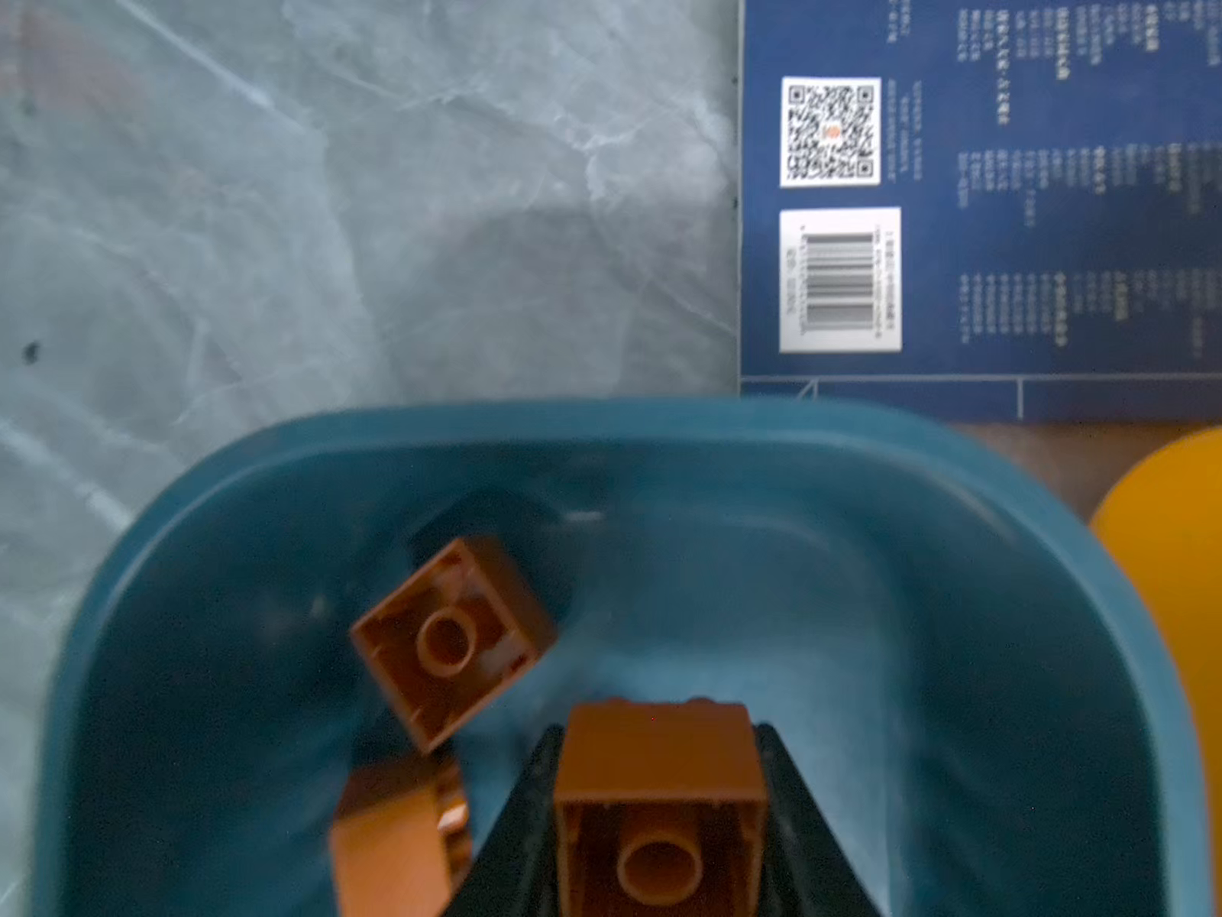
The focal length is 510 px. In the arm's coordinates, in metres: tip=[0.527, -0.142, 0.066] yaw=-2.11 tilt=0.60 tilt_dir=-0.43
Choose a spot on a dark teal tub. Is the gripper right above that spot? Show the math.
Dark teal tub: at (596, 422)
Where the gripper would land: (685, 690)
Gap right in the picture ≈ -0.009 m
Gap up in the picture ≈ 0.052 m
Picture right, in the arm's axes = (cos(yaw), sin(yaw)) = (cos(-2.11), sin(-2.11)) = (-0.513, -0.858)
Picture up, in the arm's axes = (-sin(yaw), cos(yaw)) = (0.858, -0.513)
Move = gap right · picture right + gap up · picture up = -0.009 · (-0.513, -0.858) + 0.052 · (0.858, -0.513) = (0.049, -0.019) m
New position = tip + move = (0.527, -0.142) + (0.049, -0.019) = (0.576, -0.161) m
Length of the move = √(0.049² + (-0.019)²) = 0.053 m
Lined up (within 0.02 m)? 0.053 ≥ 0.02, so no
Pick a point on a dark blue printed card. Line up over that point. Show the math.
Dark blue printed card: at (1073, 200)
Where the gripper would land: (685, 690)
Gap right in the picture ≈ 0.095 m
Gap up in the picture ≈ 0.112 m
Picture right, in the arm's axes = (cos(yaw), sin(yaw)) = (cos(-2.11), sin(-2.11)) = (-0.513, -0.858)
Picture up, in the arm's axes = (-sin(yaw), cos(yaw)) = (0.858, -0.513)
Move = gap right · picture right + gap up · picture up = 0.095 · (-0.513, -0.858) + 0.112 · (0.858, -0.513) = (0.047, -0.139) m
New position = tip + move = (0.527, -0.142) + (0.047, -0.139) = (0.574, -0.281) m
Length of the move = √(0.047² + (-0.139)²) = 0.147 m
Lined up already (within 0.02 m)? 0.147 ≥ 0.02, so no
